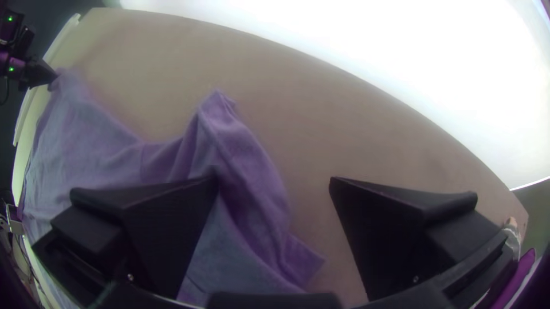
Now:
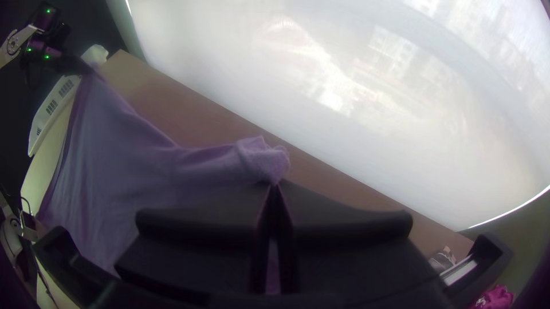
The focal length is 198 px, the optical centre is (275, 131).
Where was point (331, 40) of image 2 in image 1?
out of view
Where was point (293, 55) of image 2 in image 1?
out of view
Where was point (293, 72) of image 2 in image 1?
out of view
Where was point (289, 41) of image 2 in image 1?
out of view
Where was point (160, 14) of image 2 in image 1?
out of view
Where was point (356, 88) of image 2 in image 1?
out of view
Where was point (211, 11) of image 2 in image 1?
out of view
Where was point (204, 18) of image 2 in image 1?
out of view
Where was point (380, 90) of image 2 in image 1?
out of view
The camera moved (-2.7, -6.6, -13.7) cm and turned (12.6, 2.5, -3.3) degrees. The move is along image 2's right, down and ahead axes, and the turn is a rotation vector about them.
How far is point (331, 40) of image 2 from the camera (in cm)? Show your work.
Same point in image 1: out of view, so can't triangulate
Estimated depth ≈ 38.5 cm
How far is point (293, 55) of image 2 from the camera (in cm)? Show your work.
Same point in image 1: out of view, so can't triangulate
Estimated depth ≈ 46.0 cm
